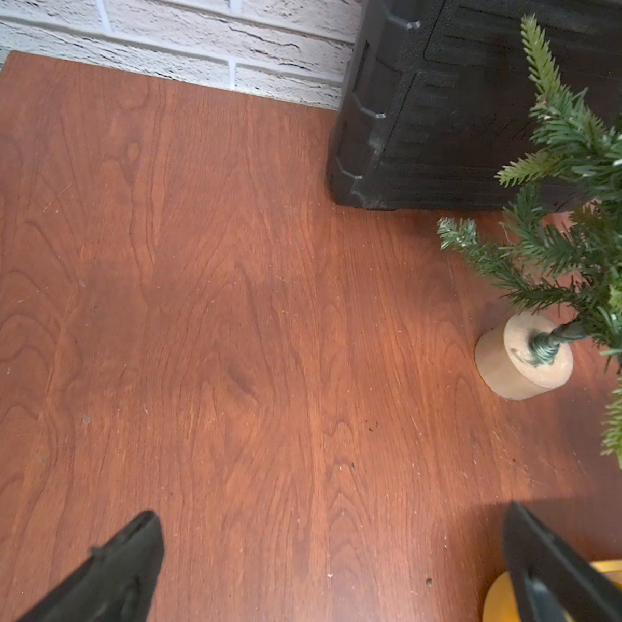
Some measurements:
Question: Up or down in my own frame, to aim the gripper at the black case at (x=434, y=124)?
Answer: up

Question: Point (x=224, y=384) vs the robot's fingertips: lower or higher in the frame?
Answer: higher

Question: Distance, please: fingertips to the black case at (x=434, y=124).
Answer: approx. 0.317 m

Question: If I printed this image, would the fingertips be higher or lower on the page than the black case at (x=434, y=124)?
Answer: lower

